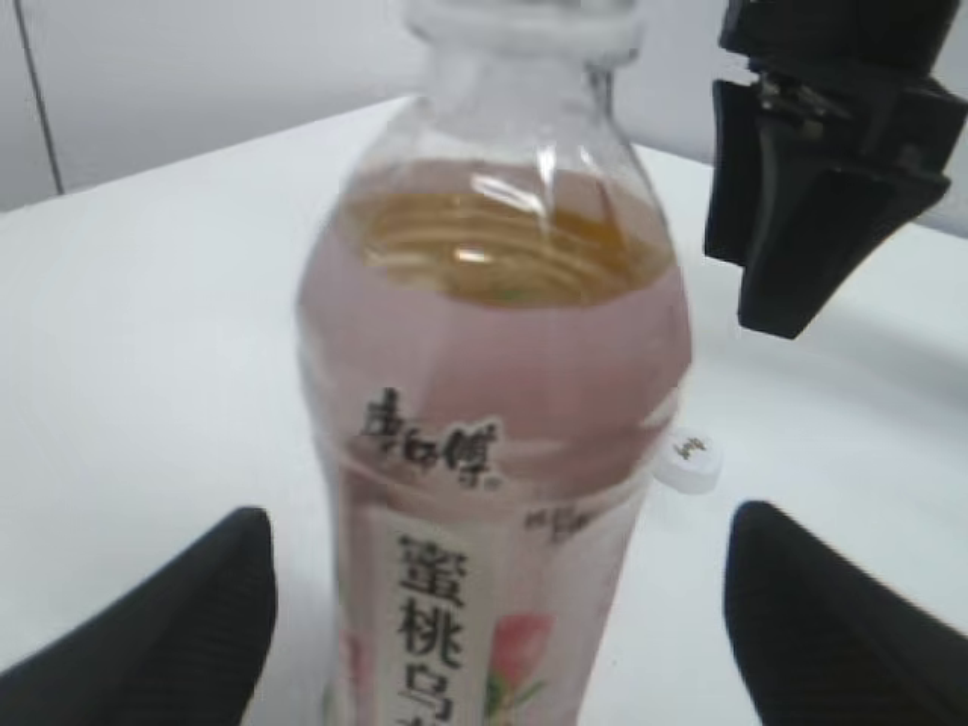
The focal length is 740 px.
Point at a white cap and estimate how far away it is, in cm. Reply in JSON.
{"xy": [690, 457], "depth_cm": 33.9}
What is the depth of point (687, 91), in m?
0.685
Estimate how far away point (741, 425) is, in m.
0.368
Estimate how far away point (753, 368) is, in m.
0.411
